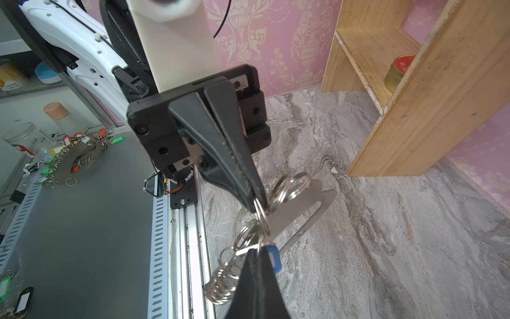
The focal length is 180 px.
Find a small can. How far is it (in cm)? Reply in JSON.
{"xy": [401, 64], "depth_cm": 37.0}
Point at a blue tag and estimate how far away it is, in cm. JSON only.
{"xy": [271, 248], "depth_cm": 9.3}
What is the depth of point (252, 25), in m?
0.603
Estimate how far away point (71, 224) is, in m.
0.472
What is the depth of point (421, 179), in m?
0.496
